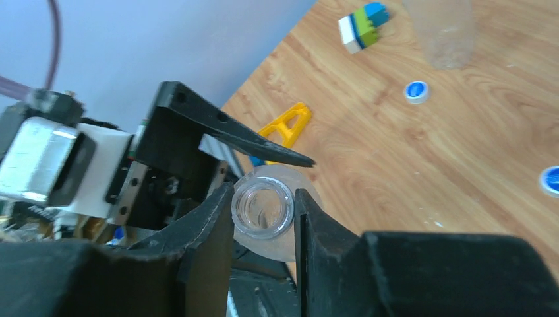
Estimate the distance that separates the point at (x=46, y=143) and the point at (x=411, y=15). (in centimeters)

~37.0 cm

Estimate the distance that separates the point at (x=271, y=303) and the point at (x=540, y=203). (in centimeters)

~36.4 cm

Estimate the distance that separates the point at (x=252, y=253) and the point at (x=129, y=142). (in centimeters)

~35.8 cm

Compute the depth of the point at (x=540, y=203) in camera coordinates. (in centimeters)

~29.0 cm

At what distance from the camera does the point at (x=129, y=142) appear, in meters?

~0.195 m

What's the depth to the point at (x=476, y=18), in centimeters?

~39.9 cm

